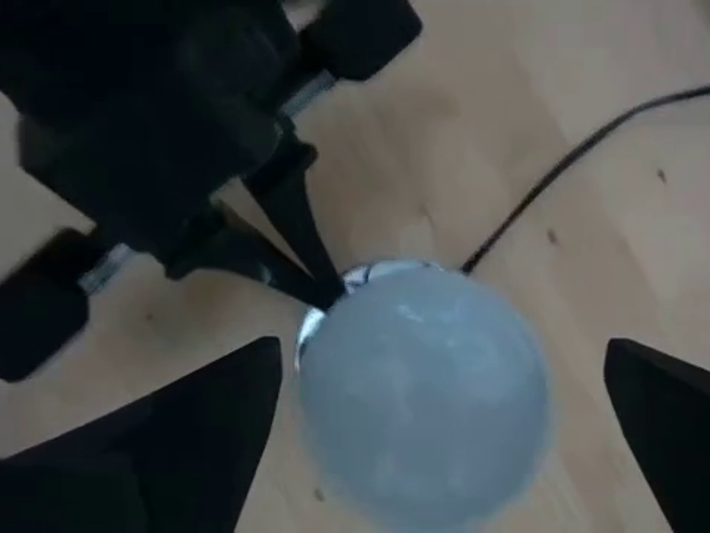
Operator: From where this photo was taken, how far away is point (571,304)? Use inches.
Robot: About 9.4 in.
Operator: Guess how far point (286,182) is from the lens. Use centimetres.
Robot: About 17.5 cm.
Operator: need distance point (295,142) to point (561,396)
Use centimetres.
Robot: About 17.6 cm.
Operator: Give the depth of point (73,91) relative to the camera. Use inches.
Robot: About 4.3 in.
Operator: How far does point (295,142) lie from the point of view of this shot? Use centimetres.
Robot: About 18.0 cm.
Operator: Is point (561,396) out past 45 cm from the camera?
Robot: No.
